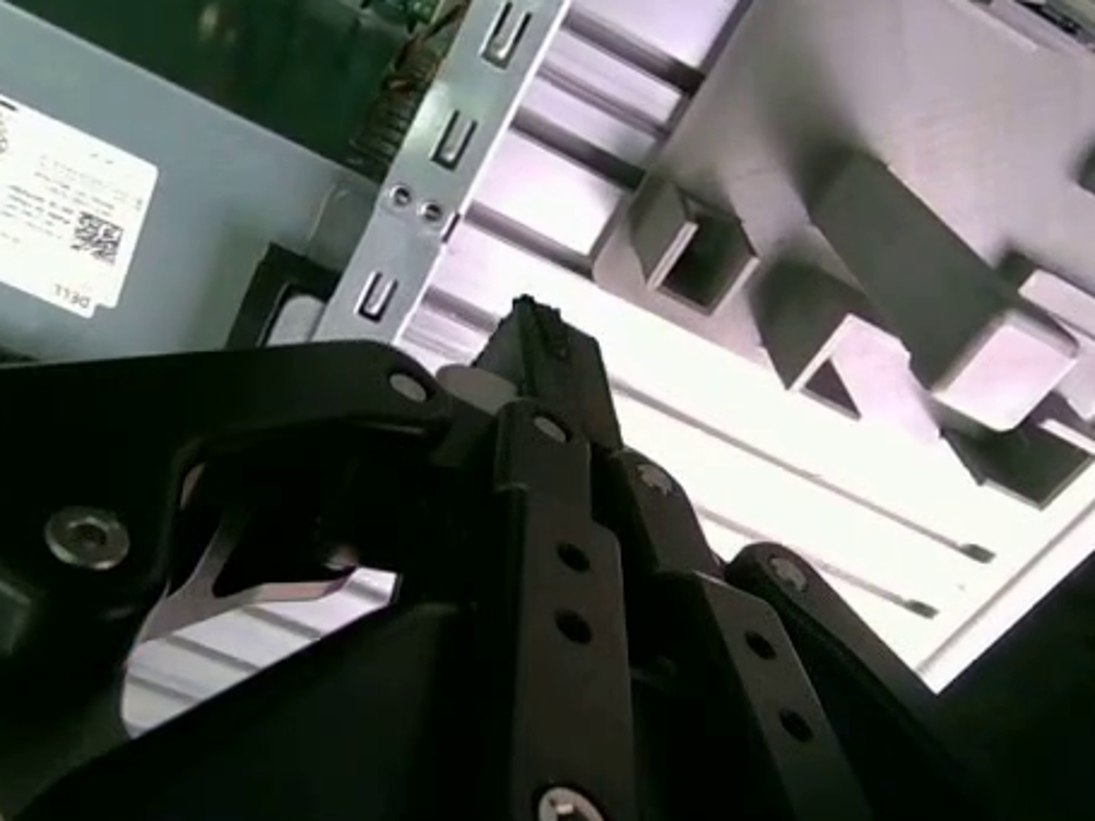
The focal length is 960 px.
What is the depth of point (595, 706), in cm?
7.8
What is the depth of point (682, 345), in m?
0.396
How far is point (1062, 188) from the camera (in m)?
0.348
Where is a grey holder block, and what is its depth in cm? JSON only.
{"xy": [990, 357], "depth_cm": 23.3}
